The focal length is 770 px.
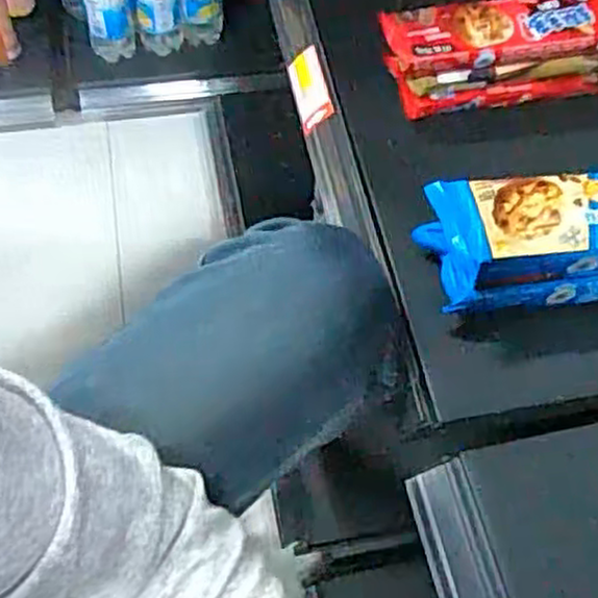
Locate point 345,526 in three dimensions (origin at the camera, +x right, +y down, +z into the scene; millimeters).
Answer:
(50, 245, 847)

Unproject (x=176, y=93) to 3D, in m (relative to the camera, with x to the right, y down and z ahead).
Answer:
(-0.185, -0.312, 1.144)

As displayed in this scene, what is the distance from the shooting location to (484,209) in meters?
0.552

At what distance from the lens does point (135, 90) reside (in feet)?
3.726

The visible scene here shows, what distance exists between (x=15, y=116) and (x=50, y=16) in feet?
0.599

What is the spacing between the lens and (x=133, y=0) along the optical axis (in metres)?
1.053

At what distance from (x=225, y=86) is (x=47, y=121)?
0.269 m

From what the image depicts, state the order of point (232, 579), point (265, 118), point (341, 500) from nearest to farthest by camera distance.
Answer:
point (232, 579) → point (341, 500) → point (265, 118)

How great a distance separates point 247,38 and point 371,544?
2.381 ft

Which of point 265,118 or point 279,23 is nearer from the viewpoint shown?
point 279,23

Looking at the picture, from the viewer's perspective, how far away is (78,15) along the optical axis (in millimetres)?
1156

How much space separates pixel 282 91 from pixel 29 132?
38.0cm

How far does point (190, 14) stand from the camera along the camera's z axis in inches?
43.37

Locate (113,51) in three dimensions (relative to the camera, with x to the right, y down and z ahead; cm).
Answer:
(-27.4, -36.7, 111.7)

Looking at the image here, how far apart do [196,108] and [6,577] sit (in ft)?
2.998

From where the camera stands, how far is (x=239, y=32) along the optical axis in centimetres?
111.8

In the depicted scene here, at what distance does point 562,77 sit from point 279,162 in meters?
0.552

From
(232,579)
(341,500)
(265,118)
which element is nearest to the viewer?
(232,579)

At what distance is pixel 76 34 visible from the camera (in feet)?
3.892

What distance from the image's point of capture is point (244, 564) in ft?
1.355

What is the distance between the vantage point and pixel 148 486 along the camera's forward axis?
1.295 ft

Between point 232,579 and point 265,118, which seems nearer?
point 232,579
